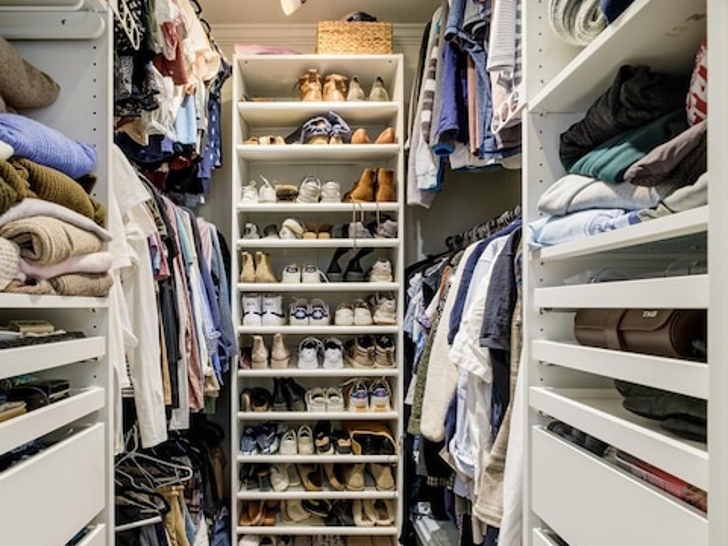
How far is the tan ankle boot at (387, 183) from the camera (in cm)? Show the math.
Edge pixels: (385, 168), (385, 202)
True span across the line of sight ≈ 14.0 cm
Span in pixels = 202 − 168 = 34 px
Focal length ≈ 480 px
Distance = focal length × true span ÷ span in pixels = 480 × 14.0 ÷ 34 = 197.6 cm
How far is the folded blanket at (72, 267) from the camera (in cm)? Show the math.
Edge pixels: (19, 270), (112, 262)
True span across the line of sight ≈ 15.4 cm
Span in pixels = √((112 − 19)² + (270 − 262)²) = 93 px
Distance = focal length × true span ÷ span in pixels = 480 × 15.4 ÷ 93 = 79.5 cm
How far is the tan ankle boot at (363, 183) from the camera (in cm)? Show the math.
Edge pixels: (366, 167), (366, 202)
True span across the line of sight ≈ 14.3 cm
Span in pixels = 202 − 167 = 35 px
Distance = focal length × true span ÷ span in pixels = 480 × 14.3 ÷ 35 = 196.1 cm
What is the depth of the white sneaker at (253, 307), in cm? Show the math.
Edge pixels: (251, 293), (252, 326)
True span across the line of sight ≈ 13.6 cm
Span in pixels = √((252 − 251)² + (326 − 293)²) = 33 px
Distance = focal length × true span ÷ span in pixels = 480 × 13.6 ÷ 33 = 197.8 cm
